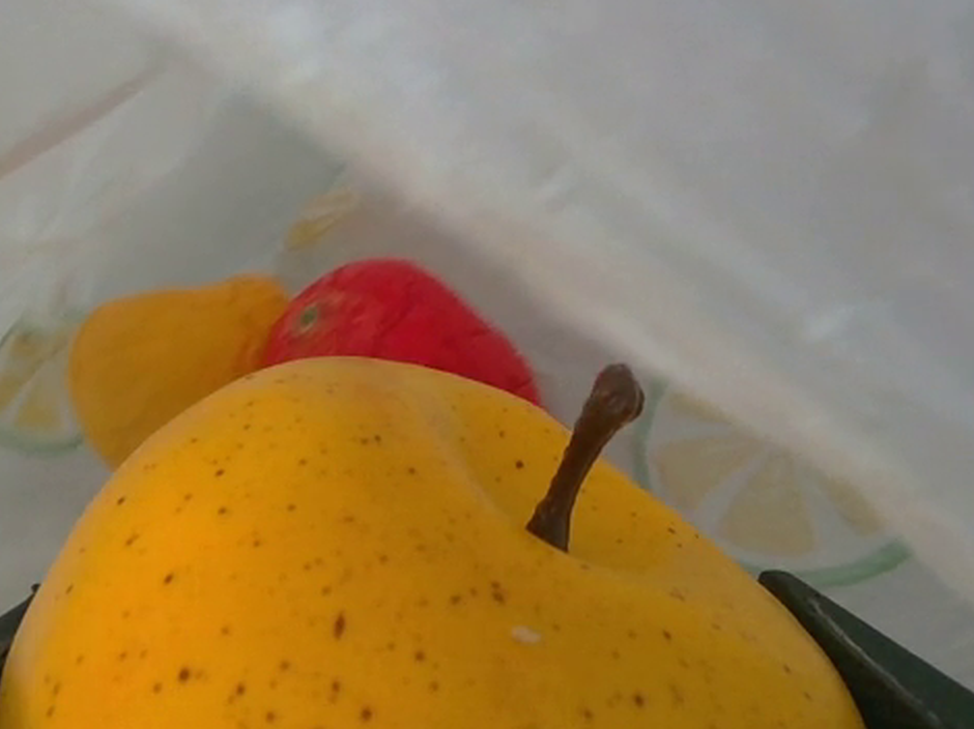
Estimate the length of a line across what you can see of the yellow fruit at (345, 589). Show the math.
Actual size: about 6.9 cm
Edge pixels: (42, 589), (763, 589)
Apparent size = 763 - 42 = 721 px
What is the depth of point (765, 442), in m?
0.174
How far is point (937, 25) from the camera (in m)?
0.203
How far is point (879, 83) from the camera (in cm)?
20.4
